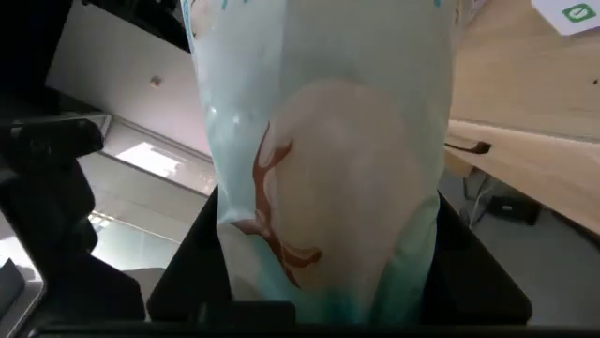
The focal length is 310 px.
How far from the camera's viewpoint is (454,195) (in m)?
1.772

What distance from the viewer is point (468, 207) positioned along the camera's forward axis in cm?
163.9
